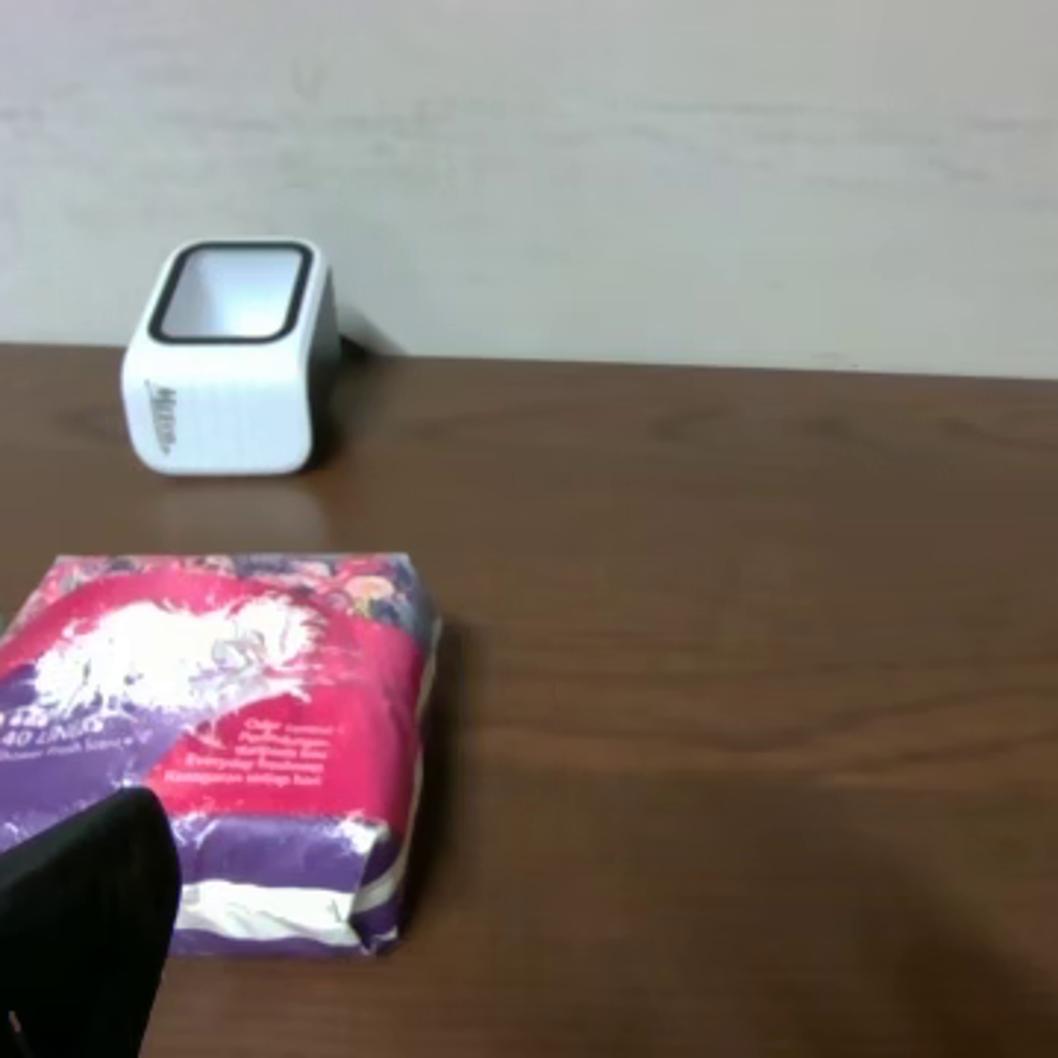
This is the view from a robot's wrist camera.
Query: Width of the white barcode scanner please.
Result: 89 mm
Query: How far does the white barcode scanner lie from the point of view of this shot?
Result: 470 mm
